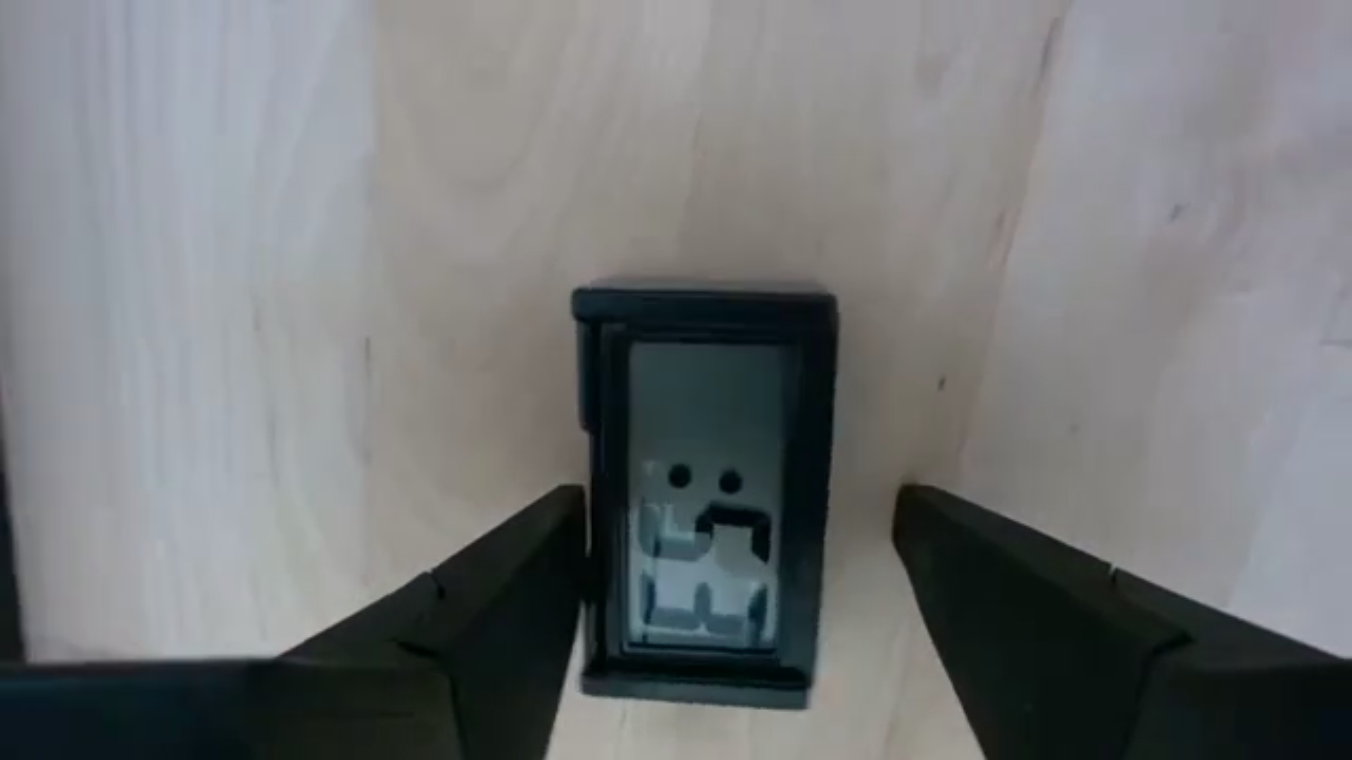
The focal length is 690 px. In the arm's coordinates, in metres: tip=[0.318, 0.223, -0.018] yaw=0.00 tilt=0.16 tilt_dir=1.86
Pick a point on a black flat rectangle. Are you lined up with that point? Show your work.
Black flat rectangle: pixel (704, 518)
Where the gripper would land: (744, 506)
Gap right in the image: about -0.006 m
Gap up in the image: about 0.006 m
Image right, in the arm's axes = (cos(yaw), sin(yaw)) = (cos(0.00), sin(0.00)) = (1.000, 0.000)
Image up, in the arm's axes = (-sin(yaw), cos(yaw)) = (0.000, 1.000)
Move = gap right * image right + gap up * image up = -0.006 * (1.000, 0.000) + 0.006 * (0.000, 1.000) = (-0.006, 0.006) m
Target = tip + move = (0.318, 0.223) + (-0.006, 0.006) = (0.312, 0.229) m
Length of the move = sqrt((-0.006)^2 + 0.006^2) = 0.008 m
Lined up (within 0.02 m)? 0.008 < 0.02, so yes
